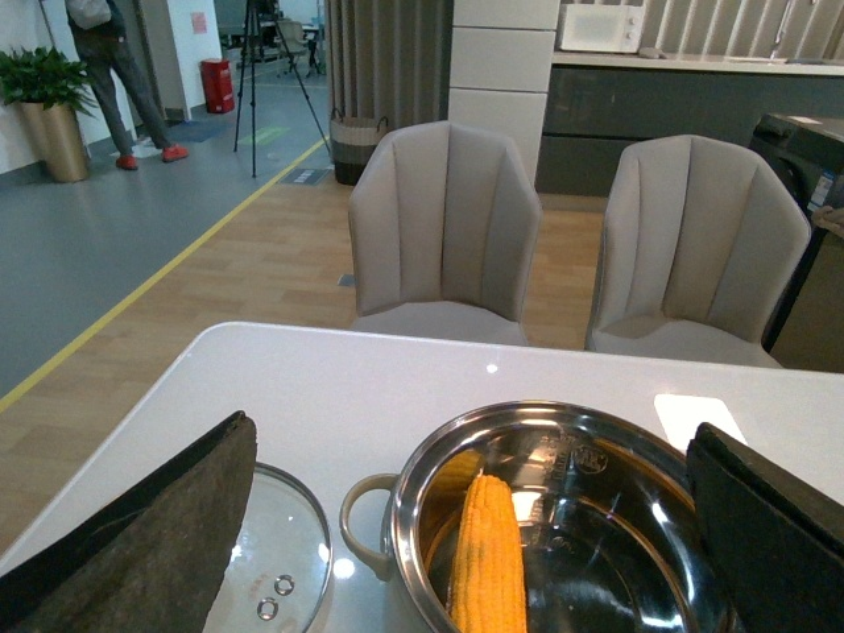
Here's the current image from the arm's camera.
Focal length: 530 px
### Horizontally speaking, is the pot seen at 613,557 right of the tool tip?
yes

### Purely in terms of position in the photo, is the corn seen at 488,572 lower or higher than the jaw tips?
The corn seen at 488,572 is lower in the photo.

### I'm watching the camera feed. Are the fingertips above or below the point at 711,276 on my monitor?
In the camera image, the fingertips are below the point at 711,276.

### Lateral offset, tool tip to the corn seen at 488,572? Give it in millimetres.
Just about 35mm right.

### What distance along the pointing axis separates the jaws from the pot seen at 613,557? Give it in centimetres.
The pot seen at 613,557 is 20.0cm ahead.

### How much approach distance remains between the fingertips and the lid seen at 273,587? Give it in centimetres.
Estimated 19.8cm.

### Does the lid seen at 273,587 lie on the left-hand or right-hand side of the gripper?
Left, judging by the image.

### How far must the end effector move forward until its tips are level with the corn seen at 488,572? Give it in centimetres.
Roughly 13.4cm.

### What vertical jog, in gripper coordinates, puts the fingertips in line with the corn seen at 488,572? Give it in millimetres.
It's 236mm down.

